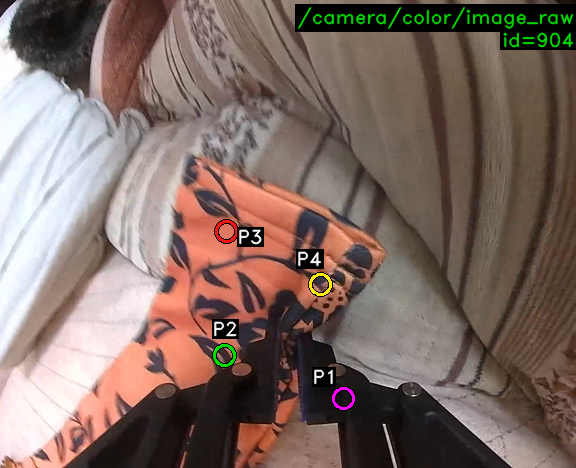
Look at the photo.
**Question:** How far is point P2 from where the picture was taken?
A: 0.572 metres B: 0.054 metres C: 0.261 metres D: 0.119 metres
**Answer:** D

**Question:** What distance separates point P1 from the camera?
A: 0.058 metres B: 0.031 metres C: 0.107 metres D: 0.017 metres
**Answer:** A

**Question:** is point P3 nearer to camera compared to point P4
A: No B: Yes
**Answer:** A

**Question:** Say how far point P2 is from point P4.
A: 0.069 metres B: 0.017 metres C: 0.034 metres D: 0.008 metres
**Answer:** A

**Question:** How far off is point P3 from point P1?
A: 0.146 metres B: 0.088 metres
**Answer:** B

